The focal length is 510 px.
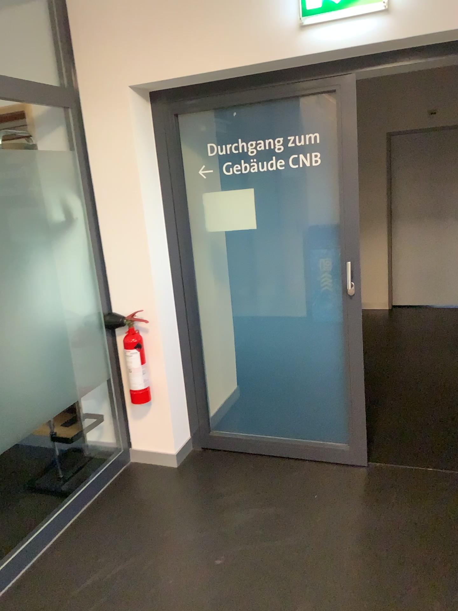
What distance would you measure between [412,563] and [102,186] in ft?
7.34

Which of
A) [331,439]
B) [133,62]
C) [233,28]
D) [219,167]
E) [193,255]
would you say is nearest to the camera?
[233,28]

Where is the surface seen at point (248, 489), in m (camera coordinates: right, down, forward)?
(0.11, 0.99, 2.66)

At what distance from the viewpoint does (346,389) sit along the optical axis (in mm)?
2715

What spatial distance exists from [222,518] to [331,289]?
1243mm

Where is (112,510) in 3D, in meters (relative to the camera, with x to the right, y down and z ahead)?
(-0.58, 1.06, 2.56)

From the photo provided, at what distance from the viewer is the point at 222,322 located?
3.51 metres

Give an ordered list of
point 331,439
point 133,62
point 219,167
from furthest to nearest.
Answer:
point 331,439 → point 219,167 → point 133,62

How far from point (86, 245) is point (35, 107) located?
814mm

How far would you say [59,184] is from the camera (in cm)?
269

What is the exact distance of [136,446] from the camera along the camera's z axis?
2992 mm

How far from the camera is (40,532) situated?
237cm

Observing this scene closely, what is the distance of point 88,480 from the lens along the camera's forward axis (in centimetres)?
273

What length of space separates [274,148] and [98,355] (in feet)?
4.95

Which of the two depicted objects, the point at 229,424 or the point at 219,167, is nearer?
the point at 219,167

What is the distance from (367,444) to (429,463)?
37 centimetres

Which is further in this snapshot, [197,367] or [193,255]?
[193,255]

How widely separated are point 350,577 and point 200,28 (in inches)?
94.7

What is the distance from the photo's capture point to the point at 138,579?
2094mm

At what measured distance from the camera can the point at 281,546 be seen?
87.0 inches

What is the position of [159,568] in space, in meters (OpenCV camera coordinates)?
(-0.29, 1.13, 2.15)

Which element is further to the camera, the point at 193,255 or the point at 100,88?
the point at 193,255

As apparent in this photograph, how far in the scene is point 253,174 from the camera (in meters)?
2.63
